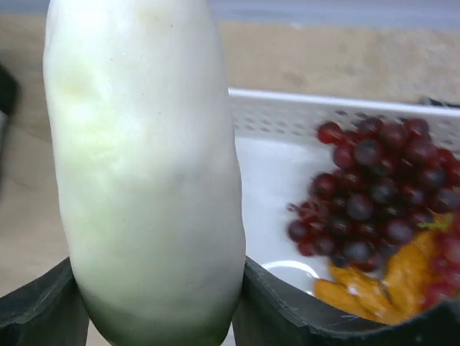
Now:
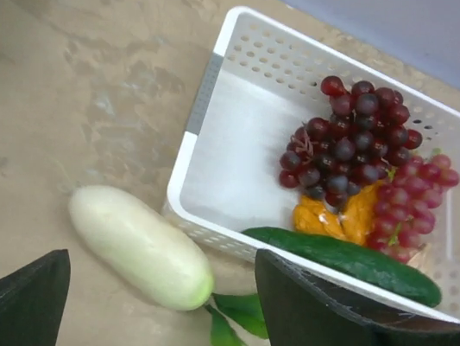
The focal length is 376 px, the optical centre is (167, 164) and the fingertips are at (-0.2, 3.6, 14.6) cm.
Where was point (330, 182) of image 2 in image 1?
[346, 251]
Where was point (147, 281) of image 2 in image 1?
out of view
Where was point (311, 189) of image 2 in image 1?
[334, 257]
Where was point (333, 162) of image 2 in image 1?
[348, 224]
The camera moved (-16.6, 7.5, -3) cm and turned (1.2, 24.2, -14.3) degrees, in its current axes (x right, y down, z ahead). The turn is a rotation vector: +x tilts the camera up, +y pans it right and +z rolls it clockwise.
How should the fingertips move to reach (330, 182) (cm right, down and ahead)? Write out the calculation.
Same point in image 1: (346, 251)
Lens distortion: small
With the camera's turn undone = (346, 251) rotated by (-1.2, -24.2, 14.3) degrees = (152, 271)
Shift in x = 152 − 330 = -178 px
Pixels from centre = 152 − 167 = -15 px
Depth = (focal length × move right − pixels from centre × move ahead) / shift = (376 × (-16.6) − (-15) × (-3)) / (-178) = (-6241.6 − 45) / (-178) = -6286.6 / (-178) = 35.3 cm
Right of the camera = (x − centre x) × depth / focal length = (330 − 167) × 35.3 / 376 = 15.3 cm
Down from the camera = (y − centre y) × depth / focal length = (182 − 164) × 35.3 / 376 = 1.7 cm
Offset = (right, down, depth) − fingertips = (15.3, 1.7, 35.3) − (-0.2, 3.6, 14.6) = (15.5, -1.9, 20.7) cm
Between the fingers? no
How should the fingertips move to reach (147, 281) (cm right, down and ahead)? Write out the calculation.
Same point in image 1: out of view, so can't triangulate
Depth by eye ≈ 28.5 cm
Right of the camera = (x − centre x) × depth / focal length = (147 − 167) × 28.5 / 376 = -1.5 cm
Down from the camera = (y − centre y) × depth / focal length = (281 − 164) × 28.5 / 376 = 8.9 cm
Offset = (right, down, depth) − fingertips = (-1.5, 8.9, 28.5) − (-0.2, 3.6, 14.6) = (-1.3, 5.3, 13.9) cm
Between the fingers? no
